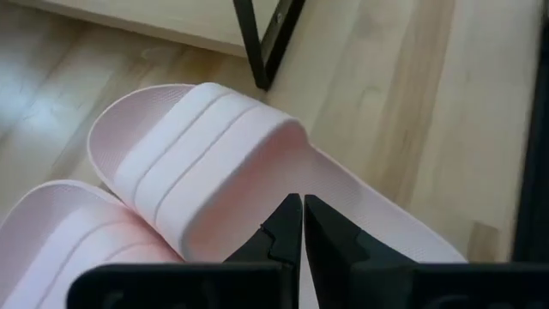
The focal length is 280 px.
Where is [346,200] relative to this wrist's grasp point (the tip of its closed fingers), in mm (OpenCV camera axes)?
(37, 10, 81)

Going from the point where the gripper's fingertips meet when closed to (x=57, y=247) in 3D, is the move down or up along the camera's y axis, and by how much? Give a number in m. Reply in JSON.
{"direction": "down", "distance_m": 0.030}

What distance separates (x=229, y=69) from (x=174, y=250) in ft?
0.520

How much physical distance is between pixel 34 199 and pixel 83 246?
0.228 feet

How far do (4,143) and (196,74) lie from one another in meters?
0.163

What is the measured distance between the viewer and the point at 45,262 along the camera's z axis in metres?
0.149

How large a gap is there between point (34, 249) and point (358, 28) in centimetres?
29.1

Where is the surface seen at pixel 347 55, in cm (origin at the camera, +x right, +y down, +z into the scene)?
(6.1, -8.8, 24.0)

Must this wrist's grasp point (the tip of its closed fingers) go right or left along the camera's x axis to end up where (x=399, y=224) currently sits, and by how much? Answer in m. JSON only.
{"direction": "right", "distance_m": 0.071}

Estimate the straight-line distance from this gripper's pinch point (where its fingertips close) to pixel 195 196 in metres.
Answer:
0.063

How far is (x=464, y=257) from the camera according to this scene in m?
0.184

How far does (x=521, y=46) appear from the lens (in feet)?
0.766

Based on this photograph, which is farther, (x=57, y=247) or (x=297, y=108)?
(x=297, y=108)

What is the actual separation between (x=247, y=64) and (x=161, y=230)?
6.18 inches

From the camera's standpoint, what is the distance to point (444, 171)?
0.675 feet

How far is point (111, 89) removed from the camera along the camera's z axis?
0.238m

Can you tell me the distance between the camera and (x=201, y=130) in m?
0.161

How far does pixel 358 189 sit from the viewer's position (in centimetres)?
19.3

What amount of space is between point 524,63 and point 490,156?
9.2 cm

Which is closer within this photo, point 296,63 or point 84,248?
point 84,248

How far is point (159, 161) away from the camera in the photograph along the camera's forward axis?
6.19 inches

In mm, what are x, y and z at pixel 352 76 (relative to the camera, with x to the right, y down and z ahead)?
(63, -68, 234)

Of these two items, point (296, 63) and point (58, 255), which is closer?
point (58, 255)

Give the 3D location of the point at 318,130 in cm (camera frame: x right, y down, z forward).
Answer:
(3.3, -2.1, 22.0)

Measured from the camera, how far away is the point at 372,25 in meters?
0.248
